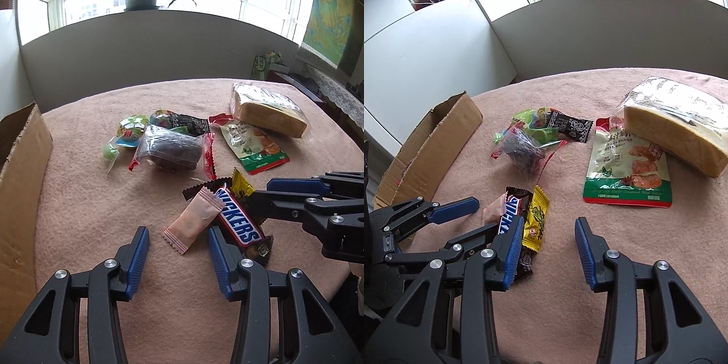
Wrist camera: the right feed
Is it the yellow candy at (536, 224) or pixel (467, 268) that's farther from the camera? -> The yellow candy at (536, 224)
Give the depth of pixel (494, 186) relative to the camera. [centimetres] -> Approximately 18.6 centimetres
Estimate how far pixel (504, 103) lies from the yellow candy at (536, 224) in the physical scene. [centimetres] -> Approximately 24.6 centimetres
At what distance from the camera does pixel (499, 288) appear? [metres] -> Approximately 0.067 metres
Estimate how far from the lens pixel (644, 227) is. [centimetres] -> Approximately 11.0 centimetres
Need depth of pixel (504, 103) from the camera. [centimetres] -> Approximately 28.8 centimetres
